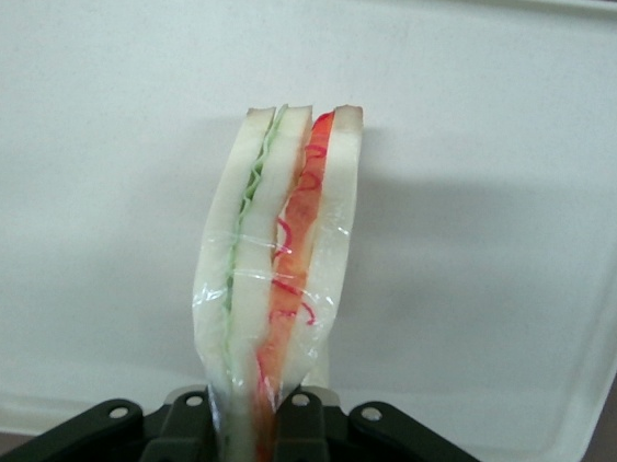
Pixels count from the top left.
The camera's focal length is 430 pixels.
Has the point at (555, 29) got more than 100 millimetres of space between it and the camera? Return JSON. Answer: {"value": true}
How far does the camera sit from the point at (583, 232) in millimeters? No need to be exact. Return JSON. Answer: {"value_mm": 229}
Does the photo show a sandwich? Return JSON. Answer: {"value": true}
